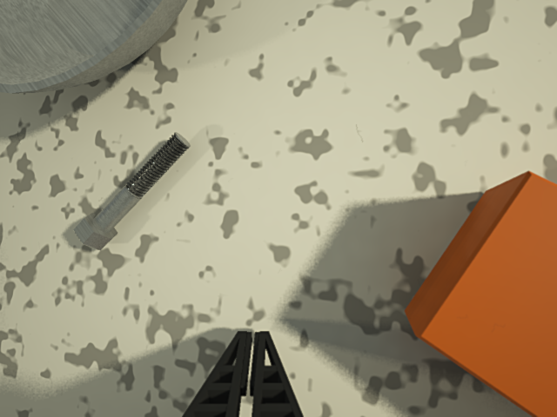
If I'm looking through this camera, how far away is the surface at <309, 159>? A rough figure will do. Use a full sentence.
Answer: Looking through the camera, the surface at <309, 159> is about 120 millimeters away.
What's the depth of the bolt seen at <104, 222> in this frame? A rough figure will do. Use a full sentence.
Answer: From the lens, the bolt seen at <104, 222> is about 130 millimeters away.
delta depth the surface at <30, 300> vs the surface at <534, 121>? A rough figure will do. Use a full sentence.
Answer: The front-to-back separation from the surface at <534, 121> back to the surface at <30, 300> is 45 millimeters.
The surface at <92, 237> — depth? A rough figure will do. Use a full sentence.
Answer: The surface at <92, 237> lies at roughly 128 millimeters from the camera.
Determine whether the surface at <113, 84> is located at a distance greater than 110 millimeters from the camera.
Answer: yep
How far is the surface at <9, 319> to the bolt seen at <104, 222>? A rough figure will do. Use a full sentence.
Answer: Between the surface at <9, 319> and the bolt seen at <104, 222>, the distance is 71 millimeters.
